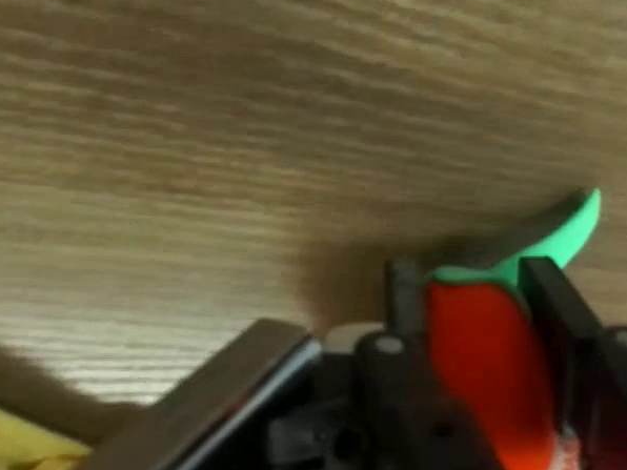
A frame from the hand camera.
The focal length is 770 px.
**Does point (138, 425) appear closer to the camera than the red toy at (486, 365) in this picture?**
yep

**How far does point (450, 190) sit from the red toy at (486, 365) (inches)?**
1.7 in

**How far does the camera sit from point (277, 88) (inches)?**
5.8 in

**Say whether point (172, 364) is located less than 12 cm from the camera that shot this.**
nope

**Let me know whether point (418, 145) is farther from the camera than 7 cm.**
yep

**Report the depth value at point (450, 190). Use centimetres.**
16.8 cm

